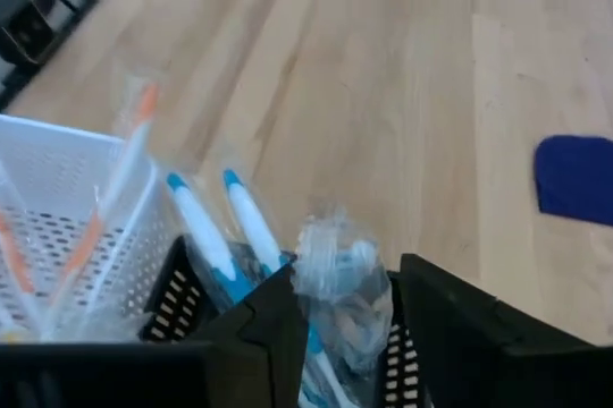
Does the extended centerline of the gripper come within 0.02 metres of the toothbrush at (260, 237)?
Nope.
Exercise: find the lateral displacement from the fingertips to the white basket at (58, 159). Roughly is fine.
0.17 metres to the left.
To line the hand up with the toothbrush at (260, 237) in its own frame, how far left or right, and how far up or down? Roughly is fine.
0.04 metres to the left / 0.04 metres down.
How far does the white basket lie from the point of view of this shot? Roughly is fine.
0.23 metres.
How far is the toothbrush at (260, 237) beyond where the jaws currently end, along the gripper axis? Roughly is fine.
0.09 metres.
